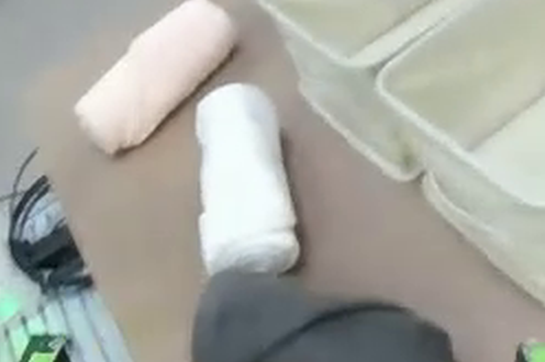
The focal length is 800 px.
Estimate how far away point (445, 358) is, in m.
0.537
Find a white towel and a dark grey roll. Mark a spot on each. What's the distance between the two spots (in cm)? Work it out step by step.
White towel: at (245, 196), depth ≈ 69.9 cm
Dark grey roll: at (372, 356), depth ≈ 54.5 cm
Difference in the image plane ≈ 14.1 cm
Depth difference = 69.9 - 54.5 = 15.4 cm
Total distance = sqrt(difference in the image plane^2 + depth difference^2) = sqrt(14.1^2 + 15.4^2) = 20.9 cm
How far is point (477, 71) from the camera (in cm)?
68.0
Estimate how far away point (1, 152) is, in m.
2.771
